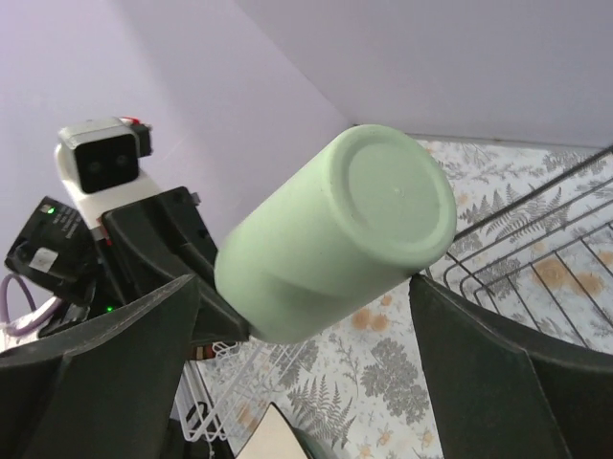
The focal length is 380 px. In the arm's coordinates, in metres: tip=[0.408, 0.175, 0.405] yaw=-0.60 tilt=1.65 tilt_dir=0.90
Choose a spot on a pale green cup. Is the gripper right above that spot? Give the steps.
Pale green cup: pixel (362, 219)
Going straight down, the gripper lands at: (318, 292)
Error right in the picture ≈ 0.035 m
Error up in the picture ≈ 0.003 m
Picture right, in the arm's axes = (cos(yaw), sin(yaw)) = (cos(-0.60), sin(-0.60)) = (0.825, -0.565)
Picture up, in the arm's axes = (-sin(yaw), cos(yaw)) = (0.565, 0.825)
Move = error right · picture right + error up · picture up = 0.035 · (0.825, -0.565) + 0.003 · (0.565, 0.825) = (0.031, -0.017) m
Goal = tip + move = (0.408, 0.175) + (0.031, -0.017) = (0.439, 0.158) m
Length of the move = √(0.031² + (-0.017)²) = 0.035 m
Lined up (within 0.02 m)? 0.035 ≥ 0.02, so no
